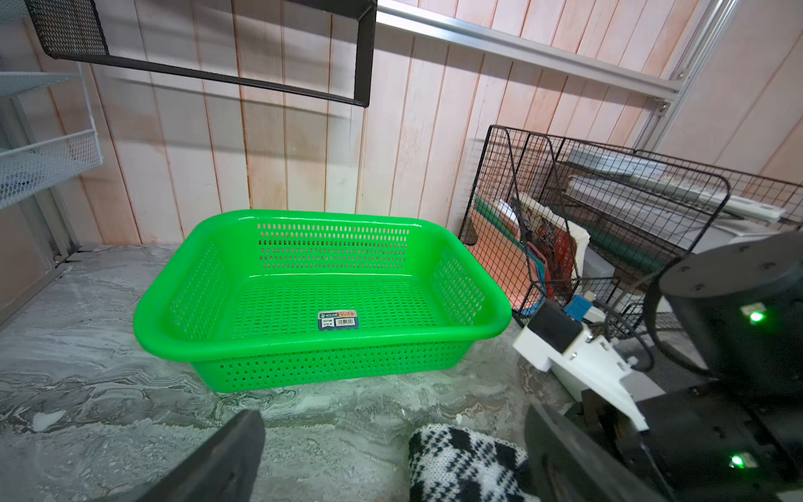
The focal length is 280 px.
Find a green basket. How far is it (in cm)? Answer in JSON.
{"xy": [260, 269], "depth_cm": 43.9}
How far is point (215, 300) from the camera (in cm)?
34.8
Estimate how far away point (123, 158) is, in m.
0.45
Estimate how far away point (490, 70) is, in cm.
53.8
